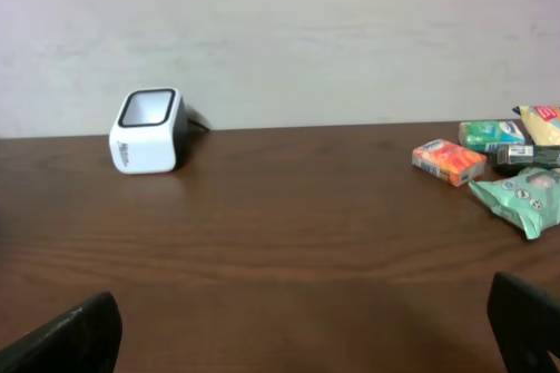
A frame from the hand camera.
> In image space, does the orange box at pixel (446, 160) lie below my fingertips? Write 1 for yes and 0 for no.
0
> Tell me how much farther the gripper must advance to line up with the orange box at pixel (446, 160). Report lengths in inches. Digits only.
13.0
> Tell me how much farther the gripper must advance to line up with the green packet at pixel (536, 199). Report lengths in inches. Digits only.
9.5
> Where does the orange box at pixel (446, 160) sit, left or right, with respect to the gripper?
right
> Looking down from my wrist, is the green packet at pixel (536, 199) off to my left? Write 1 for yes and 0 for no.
0
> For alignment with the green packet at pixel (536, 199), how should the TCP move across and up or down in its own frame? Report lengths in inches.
right 9.2 and down 3.5
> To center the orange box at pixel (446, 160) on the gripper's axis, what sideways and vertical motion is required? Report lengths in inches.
right 7.1 and down 3.2
